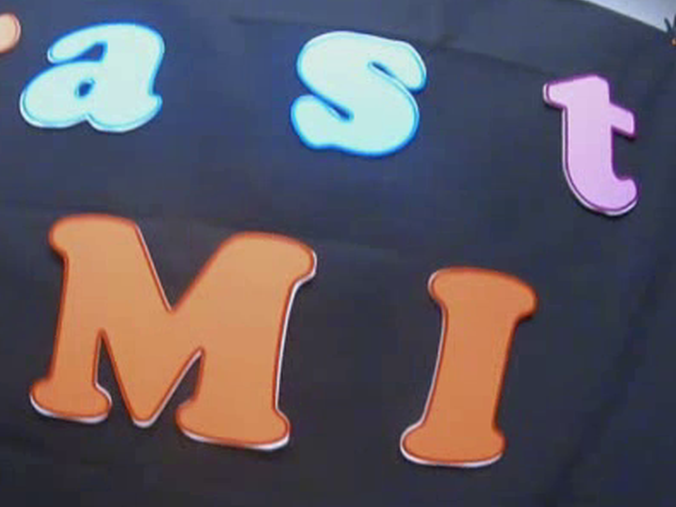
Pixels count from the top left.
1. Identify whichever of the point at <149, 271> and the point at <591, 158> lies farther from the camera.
The point at <591, 158>.
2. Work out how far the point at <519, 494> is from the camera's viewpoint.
Approximately 0.725 meters.
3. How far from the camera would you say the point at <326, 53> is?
Approximately 0.780 meters.
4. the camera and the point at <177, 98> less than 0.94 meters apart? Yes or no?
Yes.
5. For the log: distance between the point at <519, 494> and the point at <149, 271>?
Approximately 0.637 meters.
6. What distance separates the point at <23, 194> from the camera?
Approximately 0.691 meters.
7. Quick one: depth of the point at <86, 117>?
Approximately 0.722 meters.
